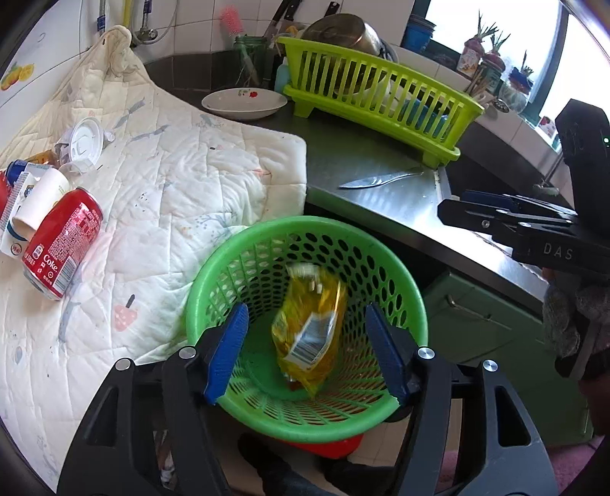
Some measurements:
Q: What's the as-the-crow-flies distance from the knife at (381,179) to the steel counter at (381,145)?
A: 14.0 cm
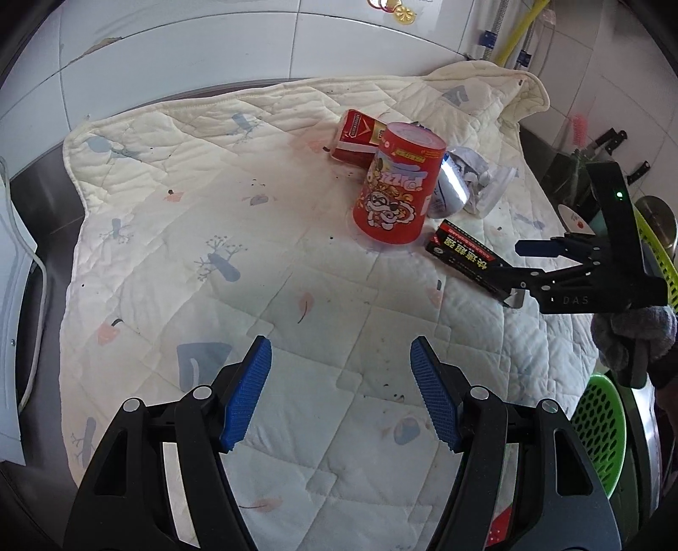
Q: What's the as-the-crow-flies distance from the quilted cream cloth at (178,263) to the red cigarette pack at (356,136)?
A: 24.5 cm
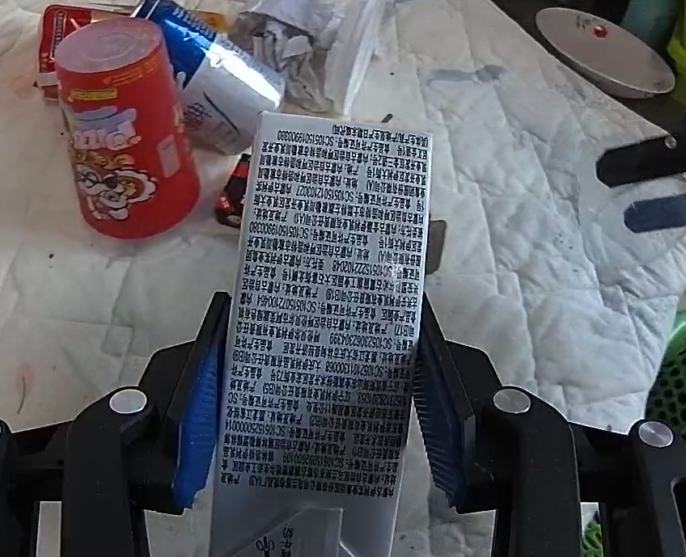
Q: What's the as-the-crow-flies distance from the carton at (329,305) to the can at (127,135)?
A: 16.2 cm
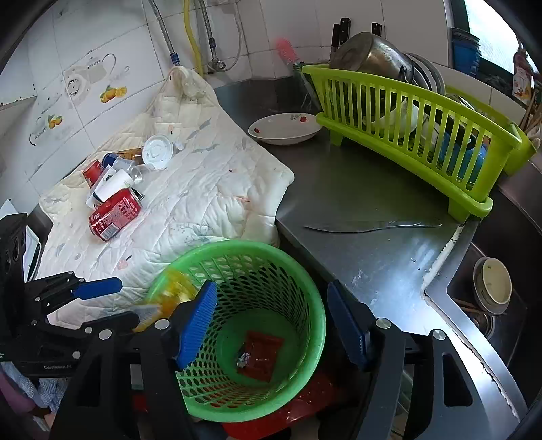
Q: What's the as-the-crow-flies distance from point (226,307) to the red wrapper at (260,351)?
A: 12.8 cm
